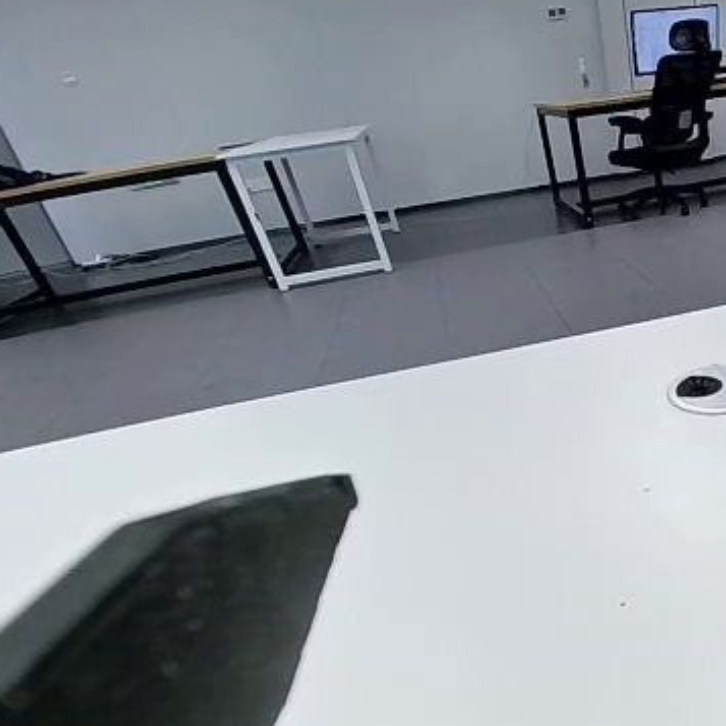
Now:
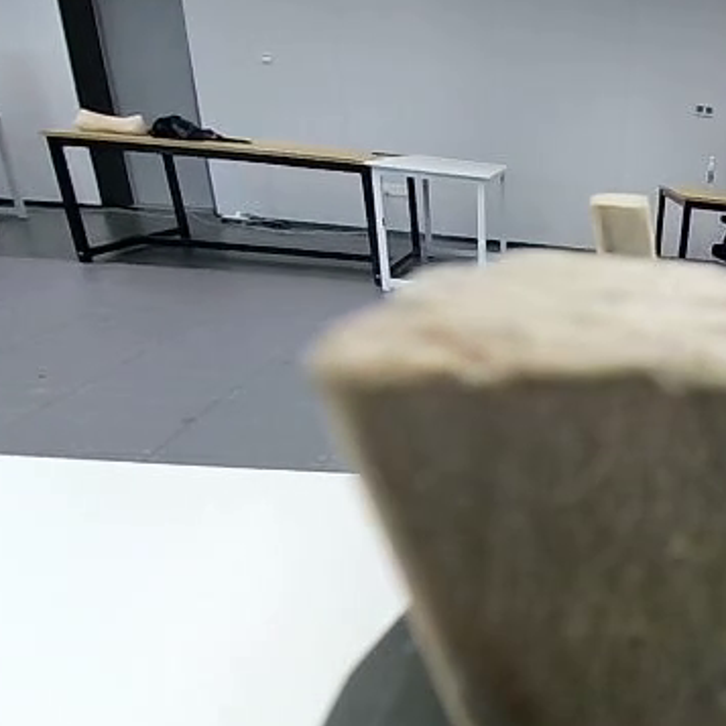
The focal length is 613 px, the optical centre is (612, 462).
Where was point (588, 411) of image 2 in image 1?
moved
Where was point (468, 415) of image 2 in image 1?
moved
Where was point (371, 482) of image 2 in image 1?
moved
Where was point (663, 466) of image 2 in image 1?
moved
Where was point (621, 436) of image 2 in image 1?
moved
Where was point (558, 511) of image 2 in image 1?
moved
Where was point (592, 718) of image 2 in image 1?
moved
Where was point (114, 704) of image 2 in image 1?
hidden
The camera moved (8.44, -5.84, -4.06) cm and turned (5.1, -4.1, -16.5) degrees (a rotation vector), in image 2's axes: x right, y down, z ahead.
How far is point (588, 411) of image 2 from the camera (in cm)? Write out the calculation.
In image 1: it moved, so can't triangulate
Depth ≈ 4.6 cm
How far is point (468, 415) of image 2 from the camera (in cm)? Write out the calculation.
In image 1: it moved, so can't triangulate
Depth ≈ 4.6 cm
